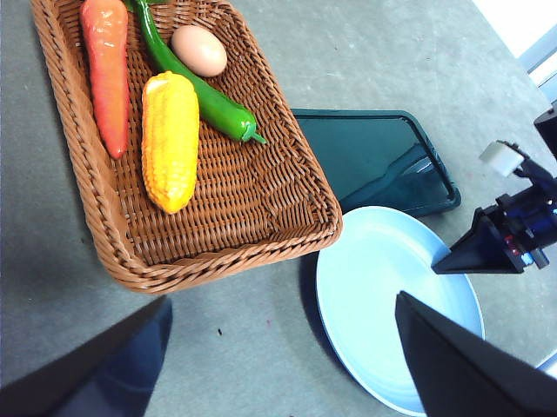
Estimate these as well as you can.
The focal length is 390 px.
Who is nearer to the camera, the flat black tray at column 375, row 161 or the orange carrot at column 106, row 75? Reply in plain English.
Closer: the orange carrot
Give me the range from the camera to the green pepper at column 201, row 86. Roughly is fine. Reply in plain English.
Its depth is about 38cm.
Which has more distance from the camera: the pale egg at column 197, row 49 or the yellow corn at column 170, row 139? Reply in plain English.
The pale egg.
does the camera sit more than 18cm from the point at column 41, row 12
Answer yes or no.
Yes
How far from the camera would you say the point at column 26, row 98 is? Roughly is fine. Reply in plain English.
34cm or so.
How far off is the point at column 489, row 194 from whoever took this picture? Roughly is fine. Reply in plain English.
Somewhere near 60cm.
How far is the point at column 162, row 303 from where the picture was taken? Roughly is fine. Reply in plain English.
The camera is 11cm from the point at column 162, row 303.
